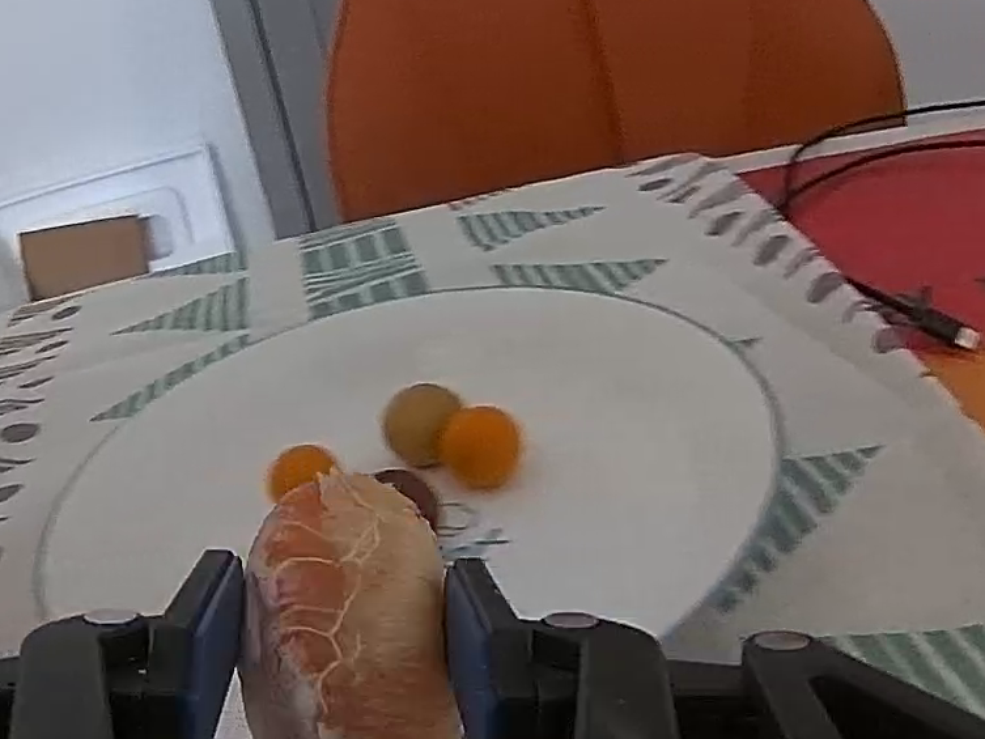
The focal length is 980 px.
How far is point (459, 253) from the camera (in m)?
0.46
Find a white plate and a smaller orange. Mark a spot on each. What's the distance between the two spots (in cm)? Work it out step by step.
White plate: pixel (645, 484), depth ≈ 26.1 cm
Smaller orange: pixel (485, 444), depth ≈ 28.5 cm
Offset in the image plane ≈ 4.3 cm
Depth offset = 28.5 − 26.1 = 2.4 cm
Straight-line distance = √(offset in the image plane² + depth offset²) = √(4.3² + 2.4²) = 4.9 cm
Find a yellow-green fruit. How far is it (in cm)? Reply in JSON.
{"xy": [420, 413], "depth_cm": 30.4}
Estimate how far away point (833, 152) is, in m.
0.50
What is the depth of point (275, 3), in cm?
160.4
